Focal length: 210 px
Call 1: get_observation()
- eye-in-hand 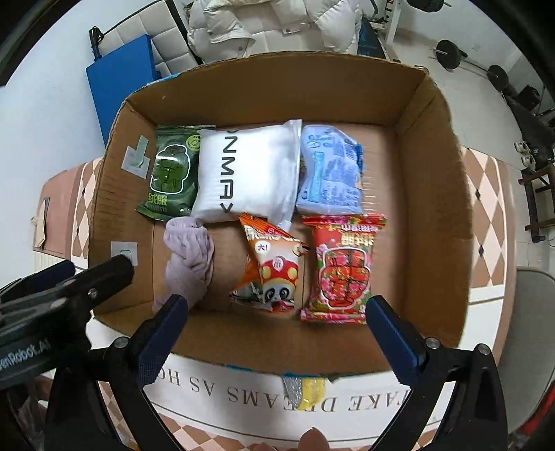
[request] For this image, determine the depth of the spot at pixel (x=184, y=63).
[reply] About 54.4 cm.
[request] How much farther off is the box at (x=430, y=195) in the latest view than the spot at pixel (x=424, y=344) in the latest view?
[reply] About 11.3 cm.
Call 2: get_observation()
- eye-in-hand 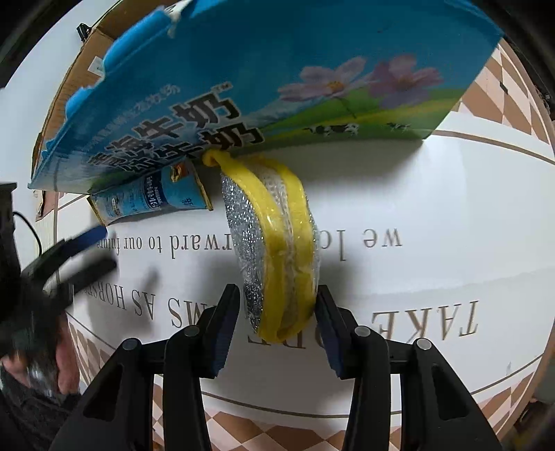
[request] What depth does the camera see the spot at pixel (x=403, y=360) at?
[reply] About 6.3 cm.
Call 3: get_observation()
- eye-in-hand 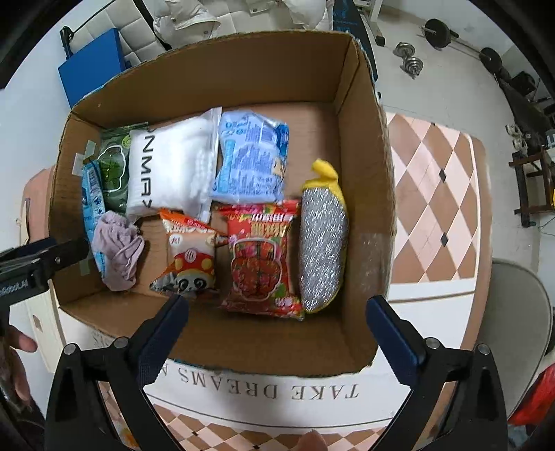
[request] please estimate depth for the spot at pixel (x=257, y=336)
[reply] About 18.3 cm.
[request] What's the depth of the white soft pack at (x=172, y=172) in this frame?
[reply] About 20.7 cm.
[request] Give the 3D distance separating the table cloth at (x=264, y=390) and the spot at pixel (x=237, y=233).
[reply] About 18.9 cm.
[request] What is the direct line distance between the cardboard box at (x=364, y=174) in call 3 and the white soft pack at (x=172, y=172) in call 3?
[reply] About 19.1 cm.
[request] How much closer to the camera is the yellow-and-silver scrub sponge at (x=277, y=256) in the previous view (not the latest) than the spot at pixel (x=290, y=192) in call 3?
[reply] 14.4 cm.
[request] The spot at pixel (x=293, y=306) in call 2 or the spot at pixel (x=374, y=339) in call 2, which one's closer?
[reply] The spot at pixel (x=374, y=339) in call 2.
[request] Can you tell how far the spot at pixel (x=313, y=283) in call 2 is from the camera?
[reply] About 9.6 cm.
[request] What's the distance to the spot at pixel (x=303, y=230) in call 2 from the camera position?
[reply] About 9.1 cm.
